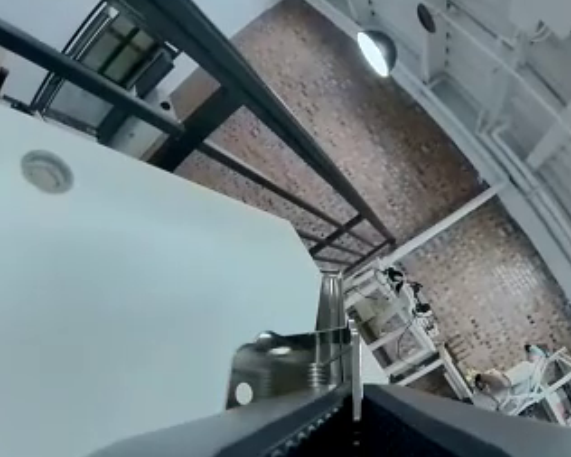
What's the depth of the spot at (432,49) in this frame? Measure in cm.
282.6 centimetres, roughly.
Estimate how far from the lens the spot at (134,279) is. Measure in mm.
Its depth is about 325 millimetres.
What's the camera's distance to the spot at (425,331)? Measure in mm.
Roughly 1924 millimetres.
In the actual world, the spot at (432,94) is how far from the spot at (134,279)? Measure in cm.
Around 410.8 centimetres.
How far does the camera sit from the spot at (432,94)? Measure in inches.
127.3 inches.
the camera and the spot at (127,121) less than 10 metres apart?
yes
